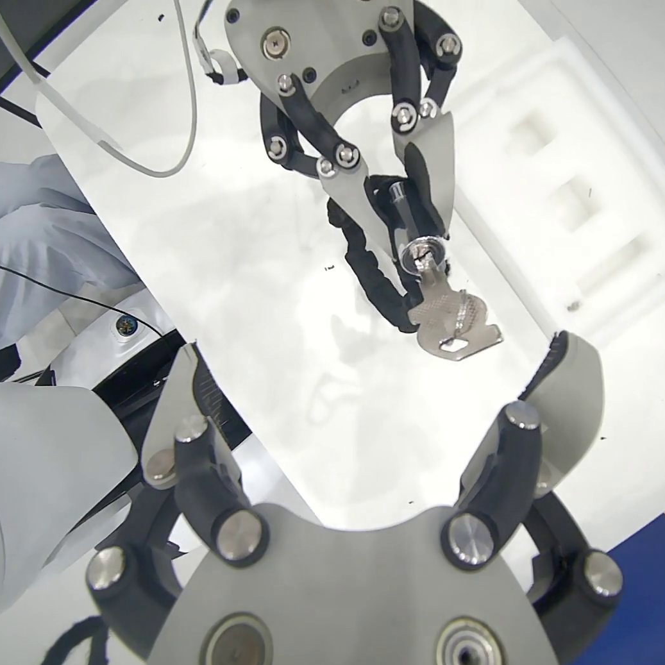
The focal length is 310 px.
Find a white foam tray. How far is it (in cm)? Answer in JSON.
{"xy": [569, 198], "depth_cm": 33.7}
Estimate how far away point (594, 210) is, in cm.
33.7
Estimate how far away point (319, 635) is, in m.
0.046
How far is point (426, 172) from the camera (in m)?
0.124
